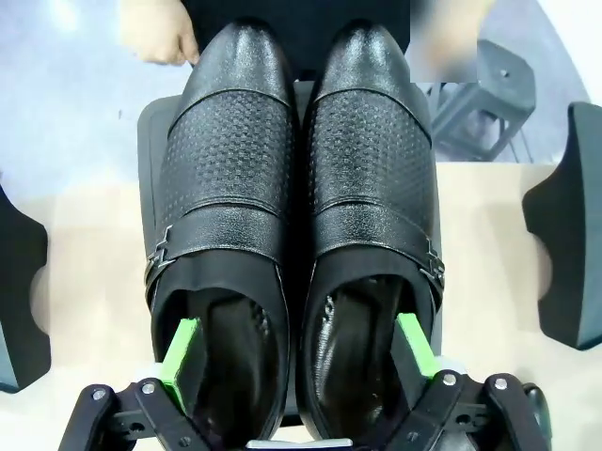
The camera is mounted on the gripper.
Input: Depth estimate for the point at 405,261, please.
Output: 13.5 cm
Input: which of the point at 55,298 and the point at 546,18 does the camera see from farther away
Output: the point at 546,18
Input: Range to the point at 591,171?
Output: 24.0 cm
